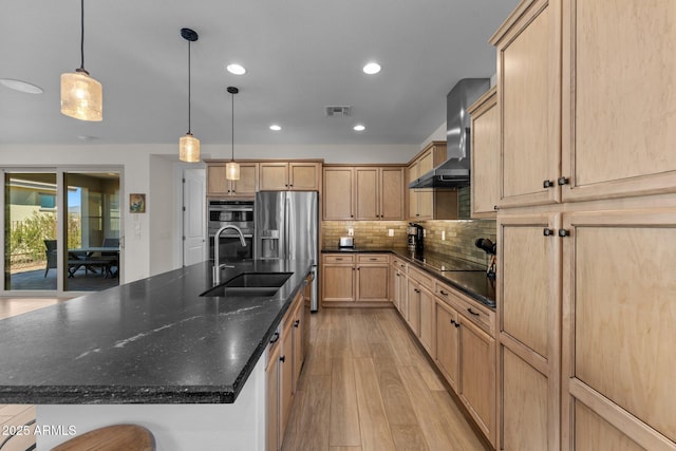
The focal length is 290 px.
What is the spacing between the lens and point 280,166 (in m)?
4.67

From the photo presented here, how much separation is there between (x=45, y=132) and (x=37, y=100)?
157cm

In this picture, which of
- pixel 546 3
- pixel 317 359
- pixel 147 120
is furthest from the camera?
pixel 147 120

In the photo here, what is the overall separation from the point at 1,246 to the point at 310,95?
6306 mm

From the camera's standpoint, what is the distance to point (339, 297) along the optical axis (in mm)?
4582

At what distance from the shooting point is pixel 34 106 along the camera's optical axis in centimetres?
347

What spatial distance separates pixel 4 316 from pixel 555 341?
6326 mm

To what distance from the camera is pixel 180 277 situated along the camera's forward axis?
212cm

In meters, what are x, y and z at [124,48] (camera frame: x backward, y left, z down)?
(-2.29, 1.69, -1.40)

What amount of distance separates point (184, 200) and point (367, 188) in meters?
3.66

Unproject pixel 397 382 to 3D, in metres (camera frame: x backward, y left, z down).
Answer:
(-2.46, -0.51, 1.34)

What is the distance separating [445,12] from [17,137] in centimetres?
657

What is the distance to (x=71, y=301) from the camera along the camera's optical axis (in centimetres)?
145

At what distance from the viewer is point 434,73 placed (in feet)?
8.79

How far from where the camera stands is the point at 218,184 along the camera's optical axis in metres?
4.63

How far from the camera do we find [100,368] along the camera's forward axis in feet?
2.59

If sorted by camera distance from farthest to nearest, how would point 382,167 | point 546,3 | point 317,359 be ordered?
point 382,167 > point 317,359 > point 546,3

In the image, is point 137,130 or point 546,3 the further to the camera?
point 137,130

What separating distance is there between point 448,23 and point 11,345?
2770 mm

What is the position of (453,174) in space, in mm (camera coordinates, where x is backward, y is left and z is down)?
(-2721, -1085, -476)

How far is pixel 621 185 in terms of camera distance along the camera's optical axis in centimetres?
85

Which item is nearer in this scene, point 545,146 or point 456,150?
point 545,146

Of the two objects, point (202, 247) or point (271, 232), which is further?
point (202, 247)
